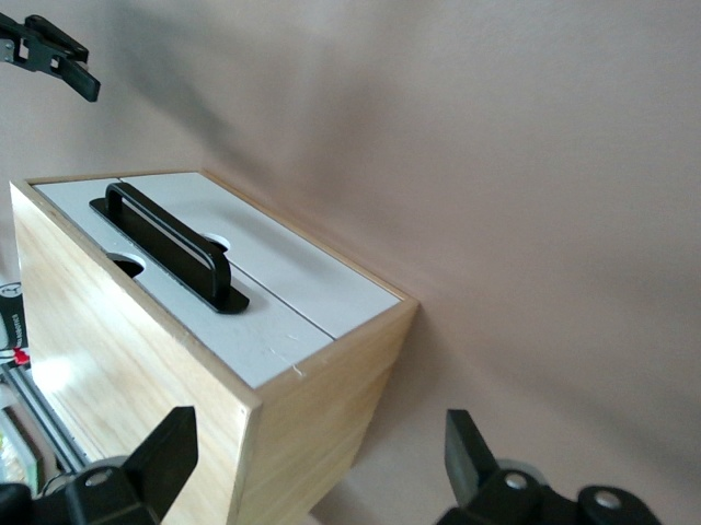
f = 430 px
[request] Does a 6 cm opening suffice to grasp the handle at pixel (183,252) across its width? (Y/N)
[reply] Y
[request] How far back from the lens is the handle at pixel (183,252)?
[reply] around 13.3 in
